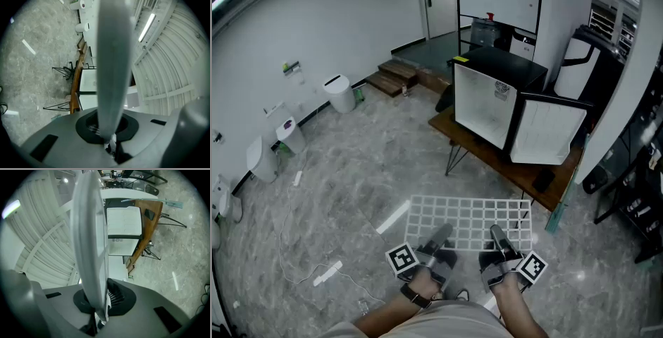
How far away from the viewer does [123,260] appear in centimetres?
373.2

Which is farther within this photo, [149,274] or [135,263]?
[135,263]

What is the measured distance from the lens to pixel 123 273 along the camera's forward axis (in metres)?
3.04

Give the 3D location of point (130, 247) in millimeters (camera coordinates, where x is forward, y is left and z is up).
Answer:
(873, -471, 113)

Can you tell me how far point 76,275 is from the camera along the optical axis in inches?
83.40

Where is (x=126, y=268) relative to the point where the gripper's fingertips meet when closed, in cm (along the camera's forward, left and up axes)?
(317.2, -149.3, -96.4)

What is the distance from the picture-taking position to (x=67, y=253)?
1.71 metres

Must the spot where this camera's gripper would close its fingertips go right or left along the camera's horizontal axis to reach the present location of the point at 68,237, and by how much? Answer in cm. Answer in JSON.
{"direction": "left", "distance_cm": 153.5}

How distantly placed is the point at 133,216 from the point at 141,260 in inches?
72.27

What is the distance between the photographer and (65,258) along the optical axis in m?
1.64

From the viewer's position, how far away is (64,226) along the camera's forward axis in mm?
1361

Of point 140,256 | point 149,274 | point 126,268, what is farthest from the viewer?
point 126,268

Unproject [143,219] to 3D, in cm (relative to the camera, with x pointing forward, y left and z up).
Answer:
(44.8, -46.2, 41.6)

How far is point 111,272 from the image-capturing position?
3.04 metres

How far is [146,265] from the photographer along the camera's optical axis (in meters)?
1.37

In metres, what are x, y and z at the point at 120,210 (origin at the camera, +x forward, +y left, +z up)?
(0.424, -0.165, 0.478)

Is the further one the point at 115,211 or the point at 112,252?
the point at 112,252

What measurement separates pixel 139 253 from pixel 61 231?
2389 mm

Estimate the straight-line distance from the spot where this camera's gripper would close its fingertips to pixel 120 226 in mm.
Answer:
551

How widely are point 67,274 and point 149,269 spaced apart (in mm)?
2954

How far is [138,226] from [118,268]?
311.3 cm

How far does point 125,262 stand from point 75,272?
10.158ft

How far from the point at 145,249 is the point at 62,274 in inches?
117.28

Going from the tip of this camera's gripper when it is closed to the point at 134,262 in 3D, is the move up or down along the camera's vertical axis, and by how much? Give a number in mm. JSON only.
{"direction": "down", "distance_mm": 111}

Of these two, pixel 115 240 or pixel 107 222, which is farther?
pixel 115 240

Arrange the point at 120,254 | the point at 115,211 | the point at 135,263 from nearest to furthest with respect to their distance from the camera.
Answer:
the point at 115,211
the point at 120,254
the point at 135,263

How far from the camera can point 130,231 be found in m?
0.49
